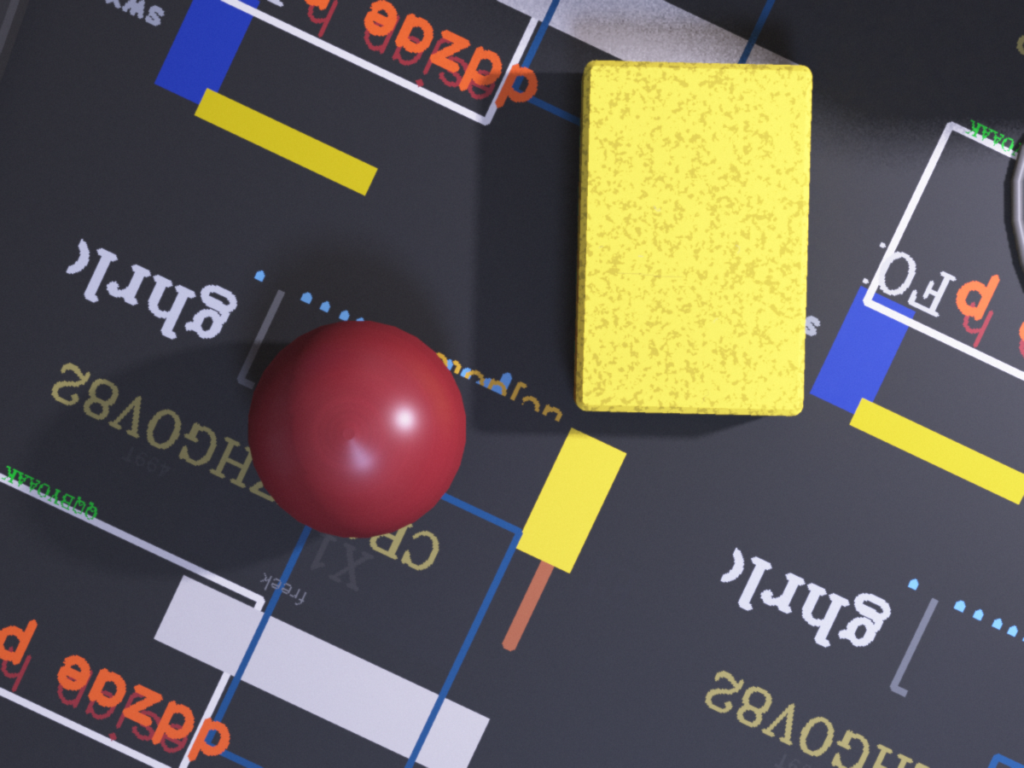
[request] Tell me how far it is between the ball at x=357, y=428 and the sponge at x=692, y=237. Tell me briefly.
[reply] Approximately 0.121 meters.
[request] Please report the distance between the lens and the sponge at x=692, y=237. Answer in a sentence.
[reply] I'd say 0.595 meters.
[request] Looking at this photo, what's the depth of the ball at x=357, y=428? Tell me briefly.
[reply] About 0.560 meters.
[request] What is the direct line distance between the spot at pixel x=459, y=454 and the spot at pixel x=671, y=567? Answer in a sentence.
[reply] It comes to 0.088 meters.
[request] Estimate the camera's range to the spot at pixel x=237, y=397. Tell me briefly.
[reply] 0.627 meters from the camera.
